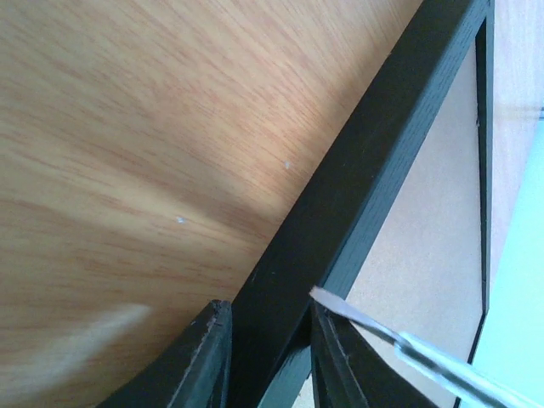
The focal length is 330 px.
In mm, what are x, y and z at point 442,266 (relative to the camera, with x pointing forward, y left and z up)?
(246, -129, -48)

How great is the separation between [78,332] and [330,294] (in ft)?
0.202

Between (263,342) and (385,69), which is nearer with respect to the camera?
(263,342)

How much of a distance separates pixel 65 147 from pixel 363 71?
11.7cm

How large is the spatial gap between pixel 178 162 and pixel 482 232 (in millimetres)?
315

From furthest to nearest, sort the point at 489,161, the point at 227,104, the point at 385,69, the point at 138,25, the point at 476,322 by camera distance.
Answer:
1. the point at 476,322
2. the point at 489,161
3. the point at 385,69
4. the point at 227,104
5. the point at 138,25

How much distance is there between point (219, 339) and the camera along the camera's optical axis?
0.077 m

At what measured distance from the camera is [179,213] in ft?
0.279

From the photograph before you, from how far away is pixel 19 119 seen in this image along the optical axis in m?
0.057

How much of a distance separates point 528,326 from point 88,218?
815 millimetres

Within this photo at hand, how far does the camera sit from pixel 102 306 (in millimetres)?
75

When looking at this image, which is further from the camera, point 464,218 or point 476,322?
point 476,322

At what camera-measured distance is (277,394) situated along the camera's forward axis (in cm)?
8.8

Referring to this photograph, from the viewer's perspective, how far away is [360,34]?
13.2 centimetres

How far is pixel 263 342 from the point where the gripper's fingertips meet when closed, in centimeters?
0.7

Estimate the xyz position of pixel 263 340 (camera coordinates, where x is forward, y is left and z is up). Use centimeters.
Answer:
(9.2, 0.2, -3.9)

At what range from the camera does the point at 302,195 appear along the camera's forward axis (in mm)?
120

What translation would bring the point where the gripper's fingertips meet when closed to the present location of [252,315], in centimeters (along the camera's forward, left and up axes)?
(0.3, 0.6, 0.0)

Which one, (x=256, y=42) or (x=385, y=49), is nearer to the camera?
(x=256, y=42)

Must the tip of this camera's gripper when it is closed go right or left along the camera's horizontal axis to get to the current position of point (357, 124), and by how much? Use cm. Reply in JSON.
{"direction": "right", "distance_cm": 3.4}

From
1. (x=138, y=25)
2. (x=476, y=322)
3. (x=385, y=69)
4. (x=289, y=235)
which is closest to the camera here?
(x=138, y=25)

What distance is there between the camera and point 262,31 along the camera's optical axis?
0.094m

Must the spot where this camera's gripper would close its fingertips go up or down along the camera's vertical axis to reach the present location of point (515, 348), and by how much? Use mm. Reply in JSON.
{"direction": "down", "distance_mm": 248}

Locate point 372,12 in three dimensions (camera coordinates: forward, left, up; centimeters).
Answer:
(13.5, -4.2, 7.8)

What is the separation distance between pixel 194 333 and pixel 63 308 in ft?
0.090

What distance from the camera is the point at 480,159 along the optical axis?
0.236m

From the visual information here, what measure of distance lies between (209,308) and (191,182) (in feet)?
0.107
